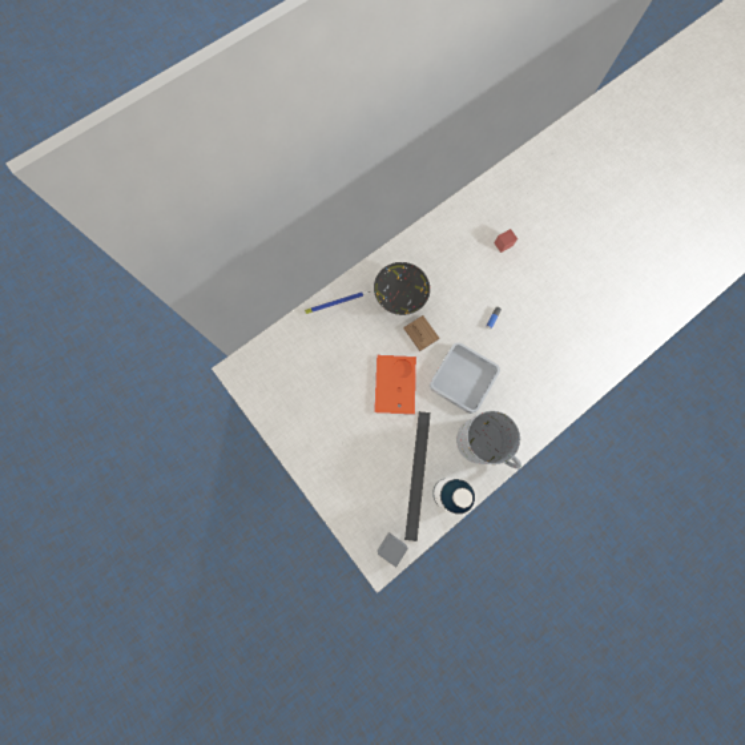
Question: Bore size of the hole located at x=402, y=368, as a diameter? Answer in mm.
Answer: 41

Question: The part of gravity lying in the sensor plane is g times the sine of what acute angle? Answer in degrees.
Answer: 13

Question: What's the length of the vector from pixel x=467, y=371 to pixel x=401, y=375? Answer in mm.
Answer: 140

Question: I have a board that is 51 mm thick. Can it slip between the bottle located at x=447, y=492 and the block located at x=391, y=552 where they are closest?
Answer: yes

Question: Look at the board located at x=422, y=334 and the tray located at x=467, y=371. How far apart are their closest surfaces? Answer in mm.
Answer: 31

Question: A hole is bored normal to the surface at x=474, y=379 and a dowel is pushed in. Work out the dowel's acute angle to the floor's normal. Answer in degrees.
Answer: 0

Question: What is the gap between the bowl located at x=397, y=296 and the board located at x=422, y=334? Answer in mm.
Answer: 21

